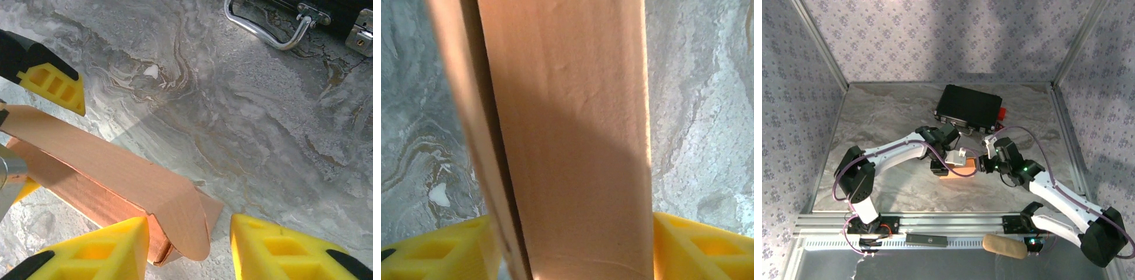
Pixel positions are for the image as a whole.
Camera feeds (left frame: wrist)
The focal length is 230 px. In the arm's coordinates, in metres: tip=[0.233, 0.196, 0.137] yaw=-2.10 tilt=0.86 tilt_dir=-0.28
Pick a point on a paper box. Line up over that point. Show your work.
Paper box: at (116, 175)
Going straight down, the gripper lands at: (228, 229)
Error right in the picture ≈ -0.036 m
Error up in the picture ≈ 0.024 m
Picture right, in the arm's axes = (cos(yaw), sin(yaw)) = (cos(-2.10), sin(-2.10)) = (-0.505, -0.863)
Picture up, in the arm's axes = (-sin(yaw), cos(yaw)) = (0.863, -0.505)
Move = error right × picture right + error up × picture up = -0.036 × (-0.505, -0.863) + 0.024 × (0.863, -0.505) = (0.039, 0.019) m
Goal = tip + move = (0.233, 0.196) + (0.039, 0.019) = (0.272, 0.215) m
Length of the move = √(0.039² + 0.019²) = 0.043 m
Already lined up (within 0.02 m)? 0.043 ≥ 0.02, so no
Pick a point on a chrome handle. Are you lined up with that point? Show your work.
Chrome handle: at (268, 32)
Going straight down, the gripper lands at: (228, 229)
Error right in the picture ≈ 0.061 m
Error up in the picture ≈ 0.193 m
Picture right, in the arm's axes = (cos(yaw), sin(yaw)) = (cos(-2.10), sin(-2.10)) = (-0.505, -0.863)
Picture up, in the arm's axes = (-sin(yaw), cos(yaw)) = (0.863, -0.505)
Move = error right × picture right + error up × picture up = 0.061 × (-0.505, -0.863) + 0.193 × (0.863, -0.505) = (0.136, -0.150) m
Goal = tip + move = (0.233, 0.196) + (0.136, -0.150) = (0.369, 0.046) m
Length of the move = √(0.136² + (-0.150)²) = 0.202 m
Lined up (within 0.02 m)? 0.202 ≥ 0.02, so no
